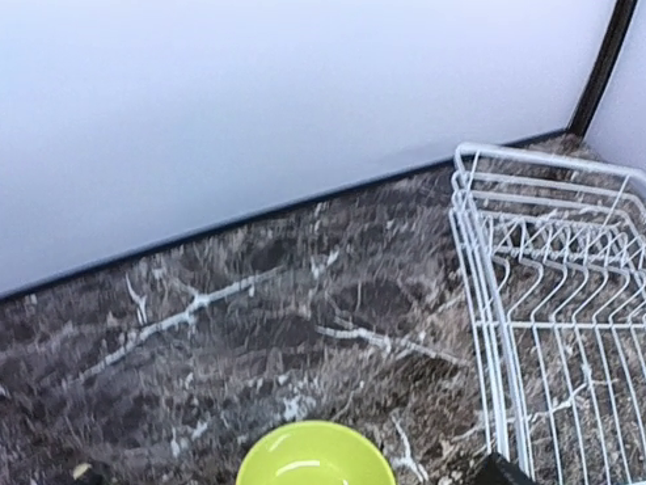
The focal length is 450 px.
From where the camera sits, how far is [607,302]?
512 millimetres

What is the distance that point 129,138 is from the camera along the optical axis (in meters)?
0.43

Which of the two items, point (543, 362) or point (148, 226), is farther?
point (148, 226)

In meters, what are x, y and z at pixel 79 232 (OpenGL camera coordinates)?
(-0.288, 0.013, -0.479)

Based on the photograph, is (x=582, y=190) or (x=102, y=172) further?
(x=582, y=190)

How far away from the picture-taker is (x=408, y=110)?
1.955 ft

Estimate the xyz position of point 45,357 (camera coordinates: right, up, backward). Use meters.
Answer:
(-0.301, -0.125, -0.414)

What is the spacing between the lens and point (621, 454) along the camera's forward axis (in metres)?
0.38

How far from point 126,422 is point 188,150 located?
298mm

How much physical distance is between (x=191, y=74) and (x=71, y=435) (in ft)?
1.25

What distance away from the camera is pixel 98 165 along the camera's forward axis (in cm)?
43.6

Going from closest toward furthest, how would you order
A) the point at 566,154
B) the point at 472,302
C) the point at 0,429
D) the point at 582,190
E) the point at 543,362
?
the point at 0,429, the point at 543,362, the point at 472,302, the point at 582,190, the point at 566,154

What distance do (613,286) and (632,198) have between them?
23.1 centimetres

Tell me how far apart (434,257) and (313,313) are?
6.76 inches

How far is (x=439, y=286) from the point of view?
20.31 inches

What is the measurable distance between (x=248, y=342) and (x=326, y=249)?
0.15m

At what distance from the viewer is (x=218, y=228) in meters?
0.56

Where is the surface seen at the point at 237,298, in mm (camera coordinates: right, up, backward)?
(-94, -61, -488)

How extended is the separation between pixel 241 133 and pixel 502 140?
492mm

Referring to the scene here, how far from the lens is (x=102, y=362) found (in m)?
0.42

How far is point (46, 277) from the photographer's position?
1.629 ft

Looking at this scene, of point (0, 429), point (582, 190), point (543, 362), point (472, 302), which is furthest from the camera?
point (582, 190)

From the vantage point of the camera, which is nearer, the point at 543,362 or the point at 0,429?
the point at 0,429
